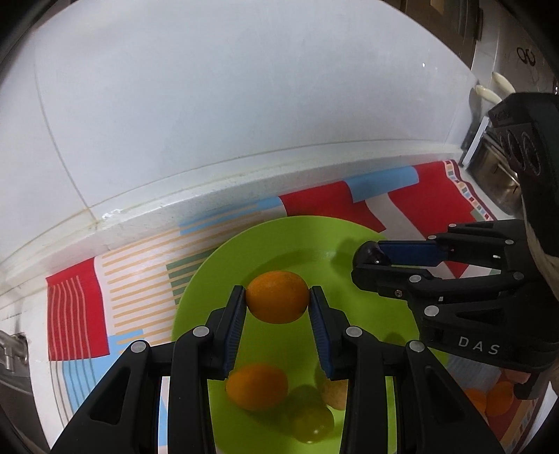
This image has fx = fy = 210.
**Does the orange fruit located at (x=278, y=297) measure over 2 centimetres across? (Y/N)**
Y

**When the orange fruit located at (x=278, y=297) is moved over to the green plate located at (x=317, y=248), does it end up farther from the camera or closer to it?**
farther

